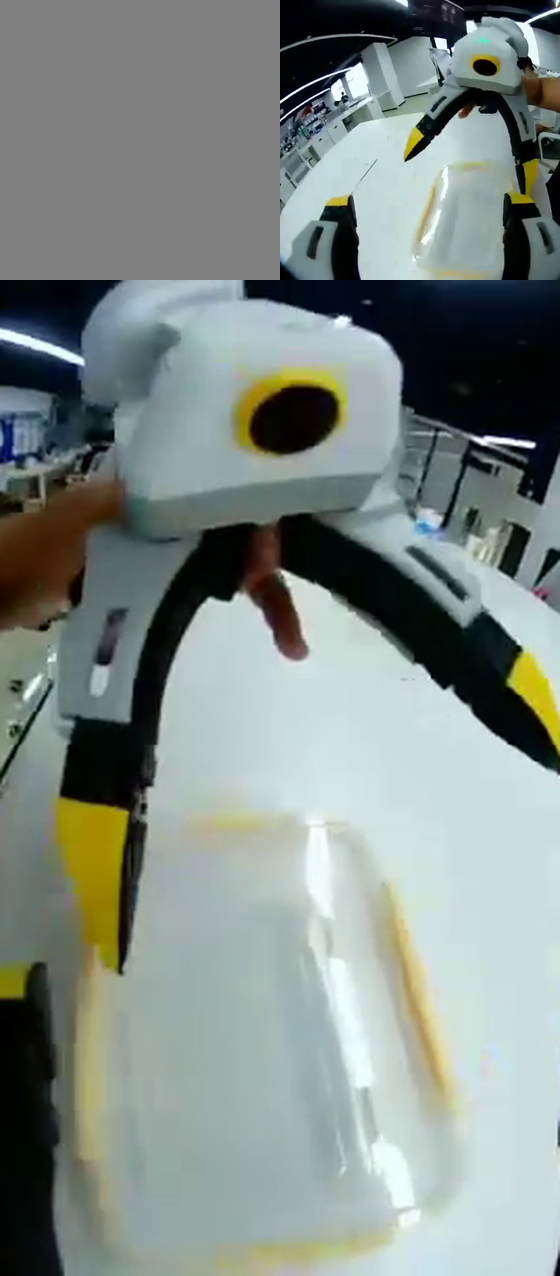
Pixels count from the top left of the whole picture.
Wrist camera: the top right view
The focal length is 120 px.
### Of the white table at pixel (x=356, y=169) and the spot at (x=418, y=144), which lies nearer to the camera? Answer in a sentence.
Of the white table at pixel (x=356, y=169) and the spot at (x=418, y=144), nearest the camera position is the spot at (x=418, y=144).

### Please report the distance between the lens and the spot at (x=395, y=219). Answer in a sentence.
Measured from the camera, the spot at (x=395, y=219) is 9.6 inches away.

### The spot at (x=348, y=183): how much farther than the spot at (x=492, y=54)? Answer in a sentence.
The extra depth of the spot at (x=348, y=183) over the spot at (x=492, y=54) is 12.7 inches.

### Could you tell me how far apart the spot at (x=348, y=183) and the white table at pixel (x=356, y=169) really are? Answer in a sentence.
The actual distance between the spot at (x=348, y=183) and the white table at pixel (x=356, y=169) is close to 3.0 inches.

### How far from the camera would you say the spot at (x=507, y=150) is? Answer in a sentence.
The depth at the spot at (x=507, y=150) is 11.9 inches.

